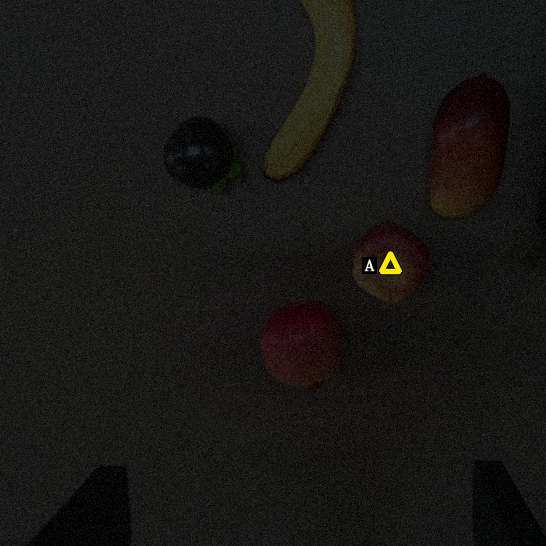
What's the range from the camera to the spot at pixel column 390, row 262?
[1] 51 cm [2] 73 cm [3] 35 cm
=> [1]
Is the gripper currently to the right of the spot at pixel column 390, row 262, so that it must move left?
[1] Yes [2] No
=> [2]
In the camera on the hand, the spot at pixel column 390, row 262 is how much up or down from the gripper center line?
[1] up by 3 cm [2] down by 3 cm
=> [1]
